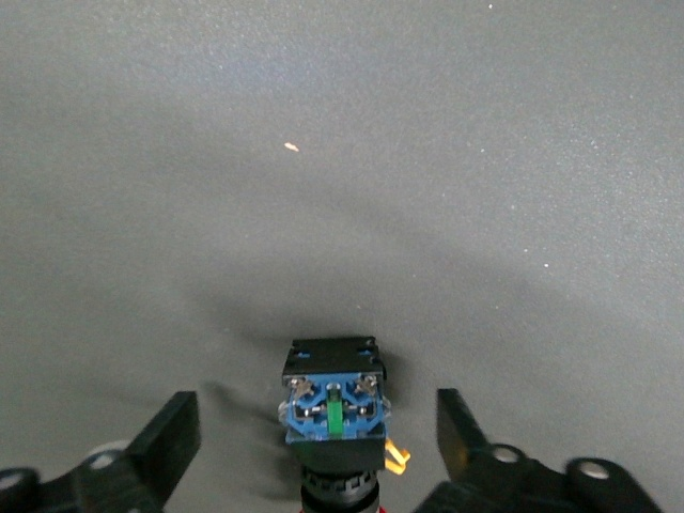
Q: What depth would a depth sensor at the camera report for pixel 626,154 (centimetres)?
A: ~14.7 cm
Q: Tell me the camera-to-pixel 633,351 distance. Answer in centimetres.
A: ~16.5 cm
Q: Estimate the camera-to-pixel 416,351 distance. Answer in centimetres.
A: ~16.4 cm
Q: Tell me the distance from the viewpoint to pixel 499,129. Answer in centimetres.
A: ~14.5 cm
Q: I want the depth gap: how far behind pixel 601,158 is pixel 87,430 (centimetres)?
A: ~2.2 cm
